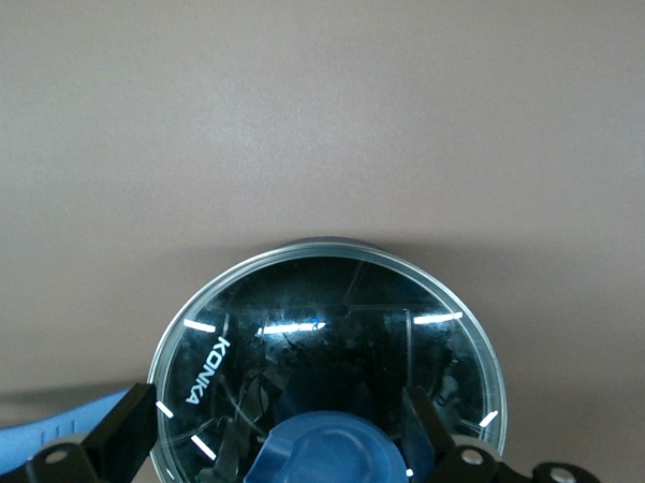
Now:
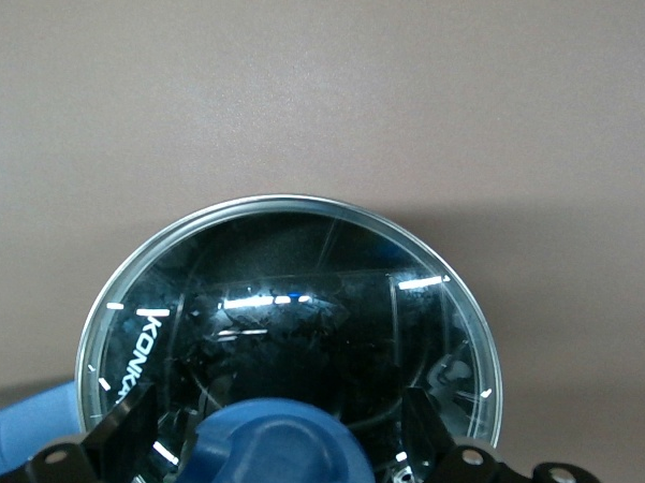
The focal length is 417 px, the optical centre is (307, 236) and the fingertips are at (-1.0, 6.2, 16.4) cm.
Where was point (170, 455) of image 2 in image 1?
[211, 452]
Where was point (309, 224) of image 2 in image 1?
[341, 262]
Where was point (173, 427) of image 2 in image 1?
[216, 430]
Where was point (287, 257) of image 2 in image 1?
[321, 288]
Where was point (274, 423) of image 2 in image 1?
[327, 432]
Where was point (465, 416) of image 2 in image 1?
[476, 430]
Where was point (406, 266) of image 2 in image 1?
[423, 299]
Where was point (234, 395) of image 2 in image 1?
[288, 407]
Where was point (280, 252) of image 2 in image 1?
[315, 284]
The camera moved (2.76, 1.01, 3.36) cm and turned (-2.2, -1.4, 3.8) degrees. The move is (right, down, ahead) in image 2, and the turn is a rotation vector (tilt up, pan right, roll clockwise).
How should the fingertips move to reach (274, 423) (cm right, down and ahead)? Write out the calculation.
Match in image 1: (327, 432)
Lens distortion: small
Corrected for the turn = (327, 432) rotated by (2.2, 1.4, -3.8) degrees = (349, 411)
Disparity in x = 349 - 274 = 75 px
Pixels from centre = 349 - 307 = 42 px
Depth = (focal length * move right - pixels from centre * move ahead) / disparity = (417 * 2.76 - 42 * 3.36) / 75 = (1150.92 - 141.12) / 75 = 1009.8 / 75 = 13.5 cm
Right of the camera = (x - centre x) * depth / focal length = (274 - 307) * 13.5 / 417 = -1.1 cm
Down from the camera = (y - centre y) * depth / focal length = (423 - 236) * 13.5 / 417 = 6.1 cm
From the fingertips = (right, down, depth) - fingertips = (-1.1, 6.1, 13.5) - (-1.0, 6.2, 16.4) = (-0.1, -0.1, -2.9) cm
Would the fingertips close on that exact spot? maybe
